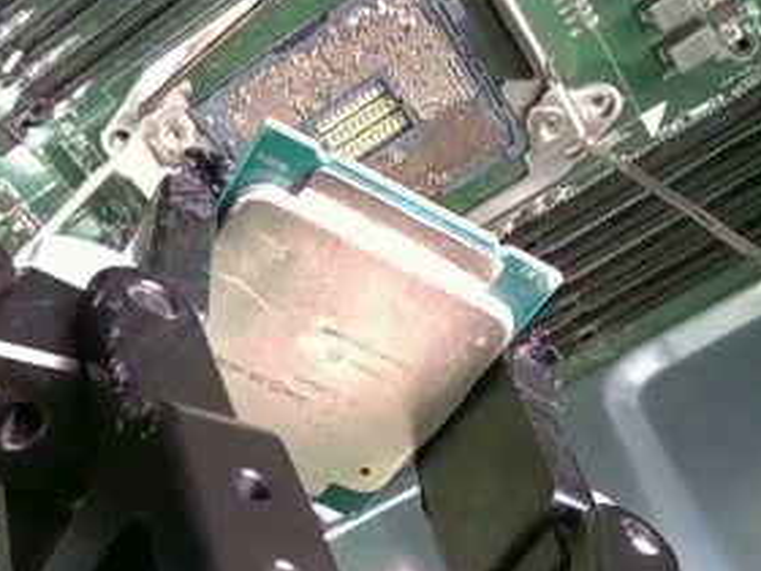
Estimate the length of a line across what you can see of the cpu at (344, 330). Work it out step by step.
Actual span: about 4.0 cm
Endpoints: (212, 256), (463, 397)
Span in the image = sqrt((463 - 212)^2 + (397 - 256)^2) = 288 px
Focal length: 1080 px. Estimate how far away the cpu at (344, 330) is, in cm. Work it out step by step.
Distance from the camera = focal length * actual span / span in the image = 1080 * 4.0 / 288 = 15.0 cm
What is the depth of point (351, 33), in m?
0.232
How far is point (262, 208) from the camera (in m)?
0.137
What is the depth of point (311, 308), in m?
0.143
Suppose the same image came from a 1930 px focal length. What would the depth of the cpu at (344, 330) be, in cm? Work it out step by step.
Distance from the camera = focal length * actual span / span in the image = 1930 * 4.0 / 288 = 26.8 cm
